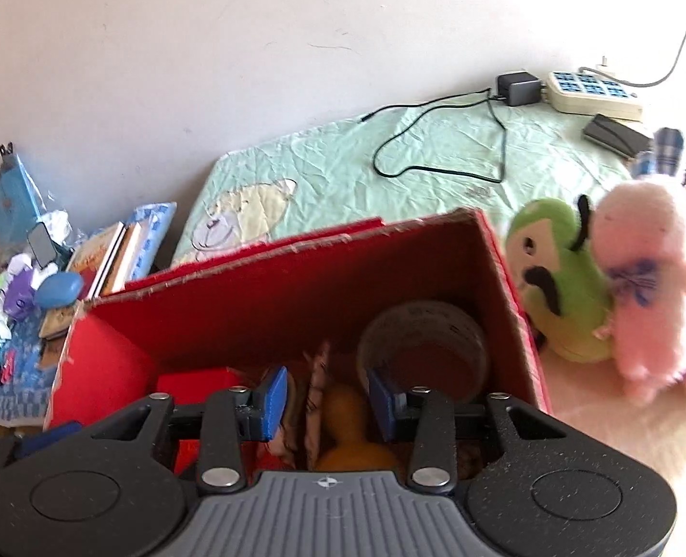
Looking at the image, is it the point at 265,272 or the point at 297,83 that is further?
the point at 297,83

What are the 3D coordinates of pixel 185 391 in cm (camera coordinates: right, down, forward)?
(-12.2, 8.8, 25.0)

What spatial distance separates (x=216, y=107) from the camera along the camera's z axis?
0.518 meters

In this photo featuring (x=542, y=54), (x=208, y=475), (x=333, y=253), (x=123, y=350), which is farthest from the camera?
(x=542, y=54)

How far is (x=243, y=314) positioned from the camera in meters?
0.239

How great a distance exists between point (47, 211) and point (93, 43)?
39.2 centimetres

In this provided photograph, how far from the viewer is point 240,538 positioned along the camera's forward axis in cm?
4.0

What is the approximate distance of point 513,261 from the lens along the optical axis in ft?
0.791

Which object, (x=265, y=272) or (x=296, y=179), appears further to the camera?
(x=296, y=179)

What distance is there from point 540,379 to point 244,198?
0.443 metres

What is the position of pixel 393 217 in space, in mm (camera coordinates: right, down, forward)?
(54, -64, 372)

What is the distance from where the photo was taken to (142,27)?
38.8 centimetres

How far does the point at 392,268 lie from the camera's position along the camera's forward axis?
20.8cm

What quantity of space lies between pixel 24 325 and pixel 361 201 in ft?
2.428

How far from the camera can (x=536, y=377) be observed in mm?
117

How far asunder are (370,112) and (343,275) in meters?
0.417

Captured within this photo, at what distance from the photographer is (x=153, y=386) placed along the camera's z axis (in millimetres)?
287

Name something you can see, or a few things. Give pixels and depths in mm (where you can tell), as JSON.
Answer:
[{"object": "pink plush", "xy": [650, 271]}, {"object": "green pear plush", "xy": [558, 281], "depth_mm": 202}, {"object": "patterned cup", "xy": [424, 343], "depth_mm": 268}, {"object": "red cardboard box", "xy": [241, 305], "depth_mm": 232}, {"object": "orange gourd", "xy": [352, 435], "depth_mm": 213}, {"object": "charger cable", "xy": [445, 171]}]
